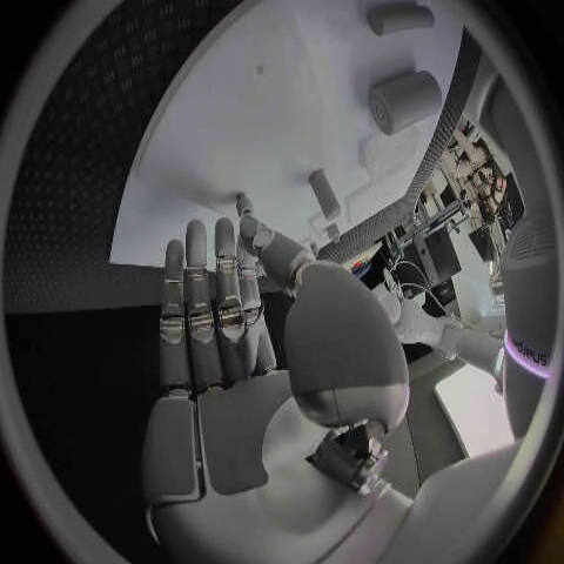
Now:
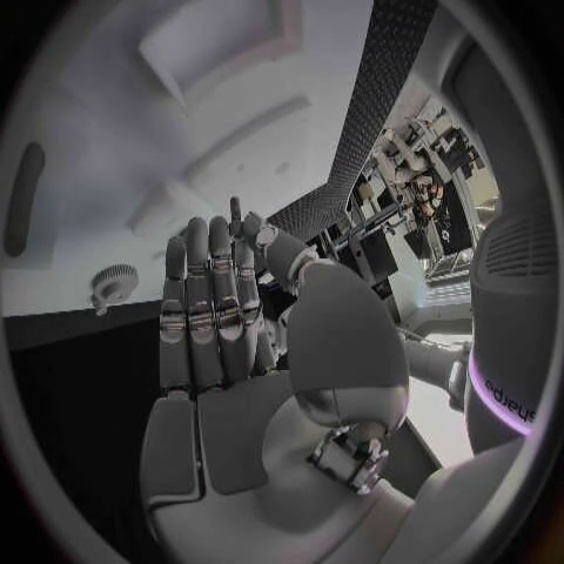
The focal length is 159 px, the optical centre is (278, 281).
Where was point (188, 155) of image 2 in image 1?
[354, 189]
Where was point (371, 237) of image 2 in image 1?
[435, 236]
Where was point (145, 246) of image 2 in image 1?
[306, 233]
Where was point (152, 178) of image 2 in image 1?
[337, 197]
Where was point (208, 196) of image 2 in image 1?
[349, 208]
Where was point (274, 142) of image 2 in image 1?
[386, 181]
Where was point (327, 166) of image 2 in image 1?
[407, 187]
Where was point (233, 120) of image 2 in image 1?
[376, 175]
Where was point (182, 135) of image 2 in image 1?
[357, 181]
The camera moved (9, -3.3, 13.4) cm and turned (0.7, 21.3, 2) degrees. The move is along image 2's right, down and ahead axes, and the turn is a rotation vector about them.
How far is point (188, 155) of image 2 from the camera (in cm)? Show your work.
Same point in image 1: (354, 189)
Lens distortion: too large to triangulate
Depth by eye ≈ 8.8 cm
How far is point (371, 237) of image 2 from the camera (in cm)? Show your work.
Same point in image 1: (435, 236)
Lens distortion: too large to triangulate
Depth by eye ≈ 112.1 cm
